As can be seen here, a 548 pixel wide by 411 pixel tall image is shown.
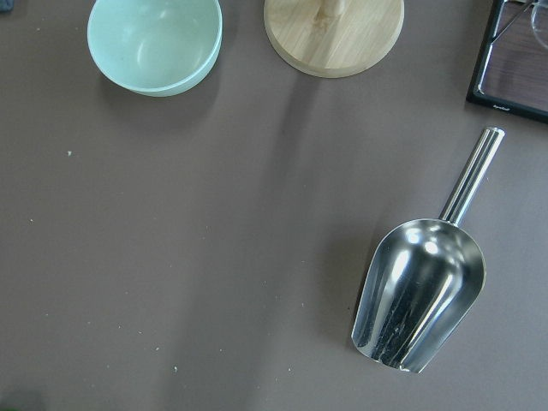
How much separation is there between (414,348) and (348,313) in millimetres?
66

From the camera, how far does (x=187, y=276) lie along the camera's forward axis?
1.330 ft

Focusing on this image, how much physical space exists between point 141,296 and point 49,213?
0.450 ft

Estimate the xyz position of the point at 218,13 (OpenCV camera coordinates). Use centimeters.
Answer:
(-5.4, -18.3, 37.9)

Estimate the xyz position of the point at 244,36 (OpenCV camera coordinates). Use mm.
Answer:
(-34, -185, 437)

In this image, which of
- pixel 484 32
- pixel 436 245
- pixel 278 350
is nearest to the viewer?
pixel 436 245

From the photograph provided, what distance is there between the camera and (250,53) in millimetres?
433

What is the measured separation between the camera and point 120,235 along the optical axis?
1.365 ft

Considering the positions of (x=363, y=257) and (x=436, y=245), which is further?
(x=363, y=257)

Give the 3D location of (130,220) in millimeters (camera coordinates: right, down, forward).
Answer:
(-152, 17, 418)

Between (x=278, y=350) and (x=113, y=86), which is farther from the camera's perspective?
(x=113, y=86)

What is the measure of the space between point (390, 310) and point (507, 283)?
0.119 meters

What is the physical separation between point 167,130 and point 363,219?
22.9 centimetres

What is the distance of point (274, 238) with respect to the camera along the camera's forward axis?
404mm

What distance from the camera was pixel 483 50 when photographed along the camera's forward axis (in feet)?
1.328

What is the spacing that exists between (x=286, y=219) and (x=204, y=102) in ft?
0.512

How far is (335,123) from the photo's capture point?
41.6cm

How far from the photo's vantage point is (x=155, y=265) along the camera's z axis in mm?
409

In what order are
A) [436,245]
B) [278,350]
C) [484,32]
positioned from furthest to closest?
[484,32]
[278,350]
[436,245]

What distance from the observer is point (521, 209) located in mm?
390

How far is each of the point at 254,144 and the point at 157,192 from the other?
0.114 metres

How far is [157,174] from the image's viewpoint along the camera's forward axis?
422mm
